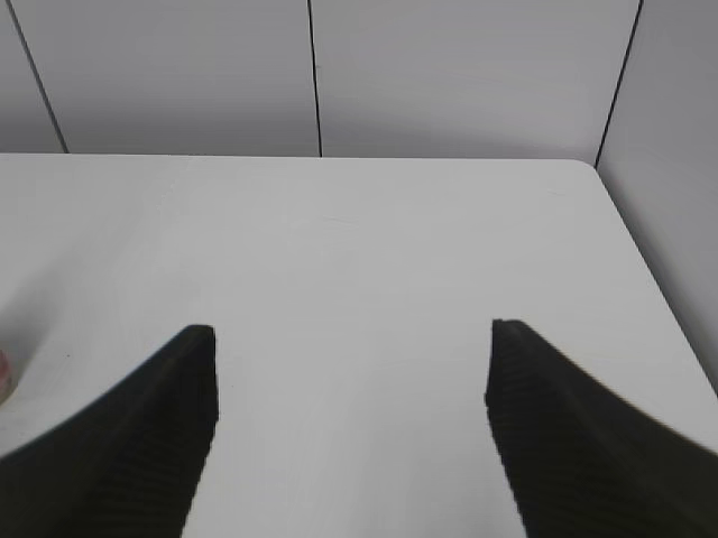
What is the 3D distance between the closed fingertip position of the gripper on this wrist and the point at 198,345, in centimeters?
3.5

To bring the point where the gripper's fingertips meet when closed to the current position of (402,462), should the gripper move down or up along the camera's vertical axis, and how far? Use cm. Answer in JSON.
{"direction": "down", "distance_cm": 13.2}

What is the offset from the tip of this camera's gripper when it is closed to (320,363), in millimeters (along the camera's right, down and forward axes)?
(-35, 75, 358)

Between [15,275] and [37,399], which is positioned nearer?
[37,399]

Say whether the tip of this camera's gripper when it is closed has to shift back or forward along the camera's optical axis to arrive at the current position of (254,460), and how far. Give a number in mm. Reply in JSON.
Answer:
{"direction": "forward", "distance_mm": 288}

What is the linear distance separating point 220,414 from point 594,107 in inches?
23.17

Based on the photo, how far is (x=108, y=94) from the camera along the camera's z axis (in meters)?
0.770

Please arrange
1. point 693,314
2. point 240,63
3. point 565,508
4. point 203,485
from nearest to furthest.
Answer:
1. point 565,508
2. point 203,485
3. point 693,314
4. point 240,63

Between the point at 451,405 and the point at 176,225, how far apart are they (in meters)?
0.381

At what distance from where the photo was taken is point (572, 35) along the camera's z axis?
66.6 centimetres

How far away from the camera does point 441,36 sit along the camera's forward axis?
0.681m

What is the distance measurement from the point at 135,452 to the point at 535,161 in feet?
2.397

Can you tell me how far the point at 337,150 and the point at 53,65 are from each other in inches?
15.66

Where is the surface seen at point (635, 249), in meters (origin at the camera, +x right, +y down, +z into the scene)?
(0.293, 0.001, 0.593)

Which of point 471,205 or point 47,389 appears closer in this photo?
point 47,389

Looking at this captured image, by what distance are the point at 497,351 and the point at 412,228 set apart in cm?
52.1

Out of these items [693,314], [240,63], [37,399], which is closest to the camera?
[37,399]

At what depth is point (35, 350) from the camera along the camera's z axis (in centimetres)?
49.6

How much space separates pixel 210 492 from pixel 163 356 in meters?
0.335

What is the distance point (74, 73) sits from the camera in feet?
2.475

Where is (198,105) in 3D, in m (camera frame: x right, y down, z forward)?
(-0.228, -0.198, 0.771)

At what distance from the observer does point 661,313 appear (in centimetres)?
52.3

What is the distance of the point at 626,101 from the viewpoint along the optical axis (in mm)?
678

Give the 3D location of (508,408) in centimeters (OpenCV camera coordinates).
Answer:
(2.9, 3.1, 10.8)

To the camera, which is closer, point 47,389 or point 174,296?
point 47,389

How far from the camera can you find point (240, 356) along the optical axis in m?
0.486

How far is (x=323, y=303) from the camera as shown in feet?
1.764
